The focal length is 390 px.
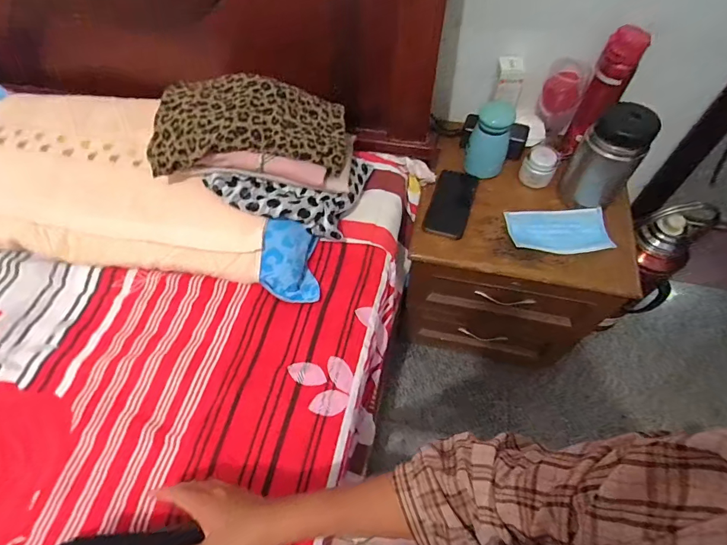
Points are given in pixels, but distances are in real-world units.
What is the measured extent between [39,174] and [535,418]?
47.34 inches

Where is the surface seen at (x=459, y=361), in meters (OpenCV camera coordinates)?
(0.265, 0.250, 1.071)

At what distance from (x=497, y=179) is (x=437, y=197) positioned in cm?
13.0

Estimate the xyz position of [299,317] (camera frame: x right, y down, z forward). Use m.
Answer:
(-0.102, 0.073, 0.614)

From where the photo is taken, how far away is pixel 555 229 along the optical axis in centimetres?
73.3

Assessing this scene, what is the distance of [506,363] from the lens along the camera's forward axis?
1052mm

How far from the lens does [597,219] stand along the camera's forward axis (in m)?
0.73

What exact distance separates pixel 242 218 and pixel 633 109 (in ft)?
2.26

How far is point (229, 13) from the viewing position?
80.7cm

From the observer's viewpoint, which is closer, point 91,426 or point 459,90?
point 91,426

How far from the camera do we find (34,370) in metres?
0.58

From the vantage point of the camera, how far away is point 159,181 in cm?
68.0

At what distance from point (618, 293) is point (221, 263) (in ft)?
2.25

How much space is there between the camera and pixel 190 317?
2.022 ft

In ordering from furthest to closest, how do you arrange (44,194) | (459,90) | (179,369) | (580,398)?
1. (580,398)
2. (459,90)
3. (44,194)
4. (179,369)

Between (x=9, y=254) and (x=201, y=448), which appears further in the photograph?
(x=9, y=254)

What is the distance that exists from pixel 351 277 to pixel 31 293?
547mm

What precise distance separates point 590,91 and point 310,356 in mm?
723

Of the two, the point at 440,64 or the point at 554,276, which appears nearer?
the point at 554,276

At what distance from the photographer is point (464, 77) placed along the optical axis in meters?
0.84

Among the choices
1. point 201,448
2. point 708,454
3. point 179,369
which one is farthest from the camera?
point 179,369

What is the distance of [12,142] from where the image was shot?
73.1 cm

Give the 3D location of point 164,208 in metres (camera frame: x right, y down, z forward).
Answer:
(-0.332, -0.104, 0.661)
